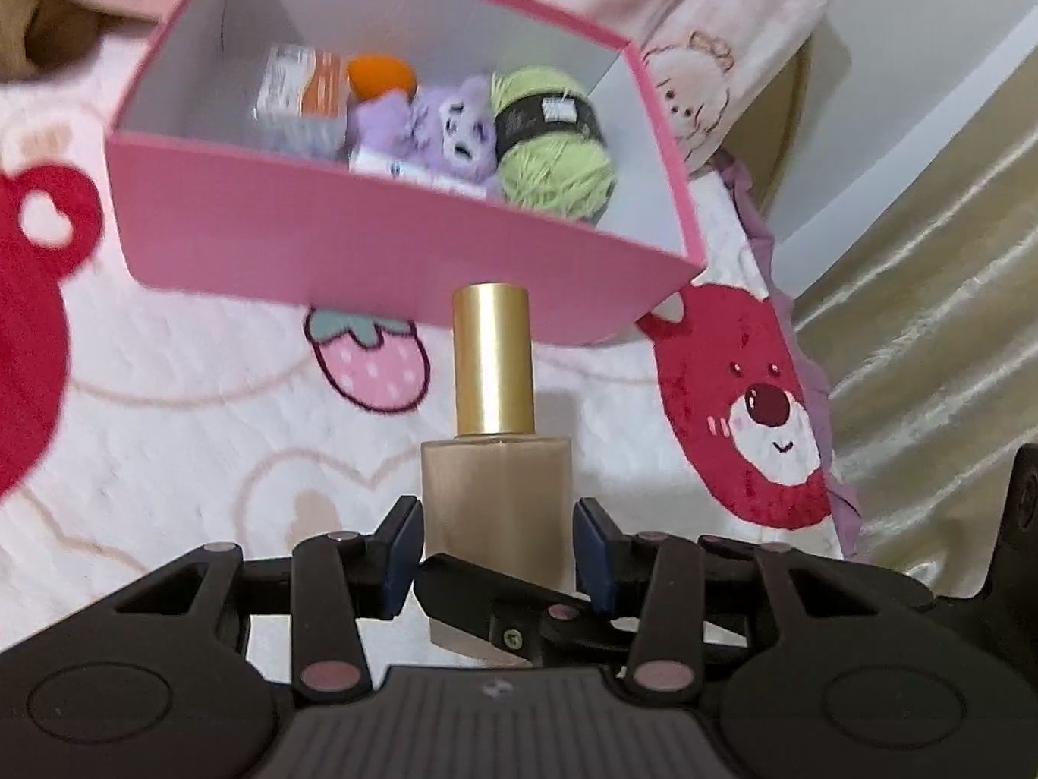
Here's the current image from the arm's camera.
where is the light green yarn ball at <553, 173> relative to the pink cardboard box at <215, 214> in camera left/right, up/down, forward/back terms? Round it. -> 0.15 m right, 0.05 m up, 0.11 m forward
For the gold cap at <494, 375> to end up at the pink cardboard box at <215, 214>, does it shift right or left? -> left
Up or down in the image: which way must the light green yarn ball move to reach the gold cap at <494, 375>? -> down
